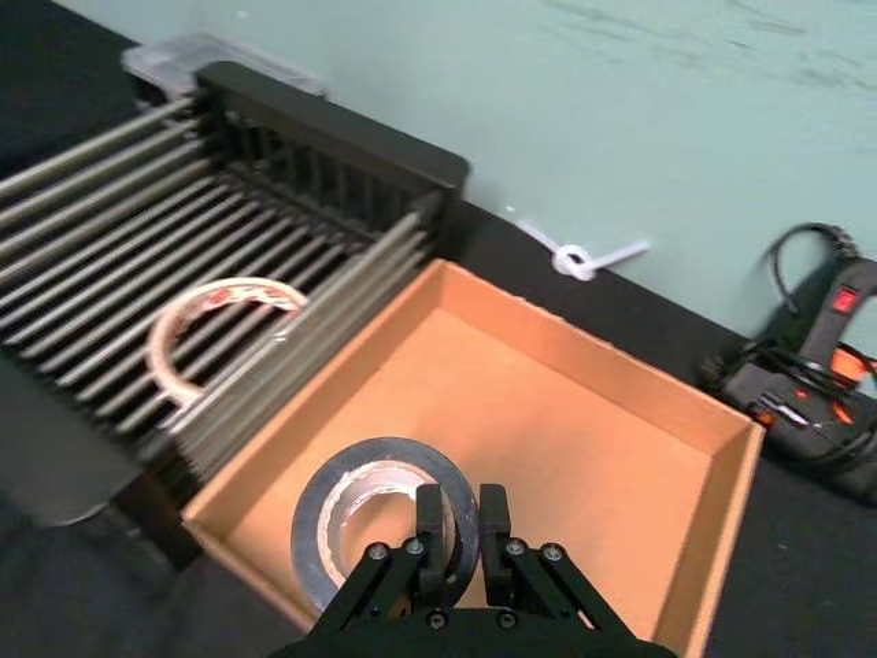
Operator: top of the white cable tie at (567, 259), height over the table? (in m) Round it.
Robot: 0.03
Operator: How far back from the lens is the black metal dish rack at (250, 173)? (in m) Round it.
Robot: 0.41
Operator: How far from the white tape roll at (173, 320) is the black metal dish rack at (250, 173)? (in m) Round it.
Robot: 0.15
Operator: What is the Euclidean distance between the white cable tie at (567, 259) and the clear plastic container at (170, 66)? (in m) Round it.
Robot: 0.38
